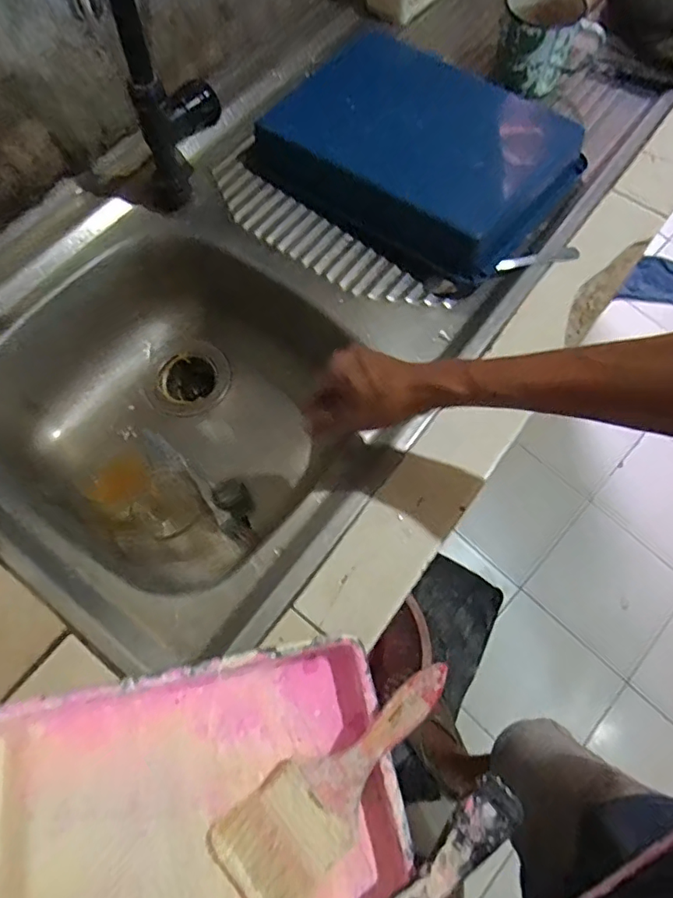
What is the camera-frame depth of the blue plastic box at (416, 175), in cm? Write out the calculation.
Opposite edges: (304, 80), (538, 227)
Physical size across the view ≈ 32.5 cm
Size in the image = √((538 − 304)² + (227 − 80)²) = 276 px
Focal length ≈ 540 px
Distance = focal length × physical size ÷ size in the image = 540 × 32.5 ÷ 276 = 63.6 cm
